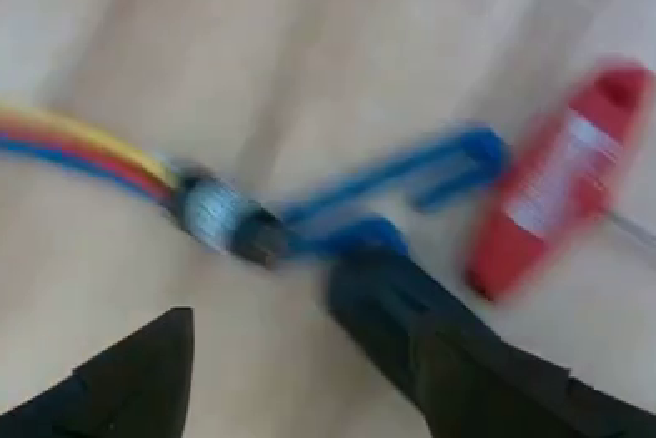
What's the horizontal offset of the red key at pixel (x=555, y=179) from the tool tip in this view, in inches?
2.9 inches to the right.
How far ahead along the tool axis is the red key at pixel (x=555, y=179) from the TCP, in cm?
5.2 centimetres.
